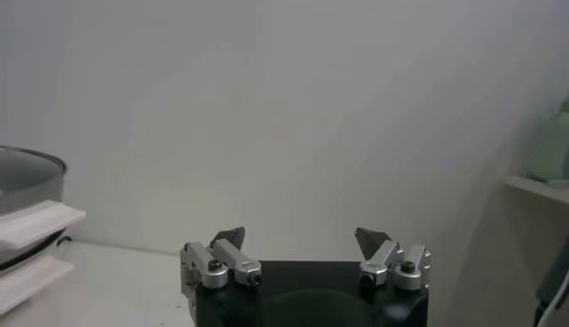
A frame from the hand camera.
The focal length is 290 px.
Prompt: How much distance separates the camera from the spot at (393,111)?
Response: ~555 millimetres

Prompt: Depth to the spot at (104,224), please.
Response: ~612 millimetres

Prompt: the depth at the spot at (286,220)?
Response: ~607 millimetres

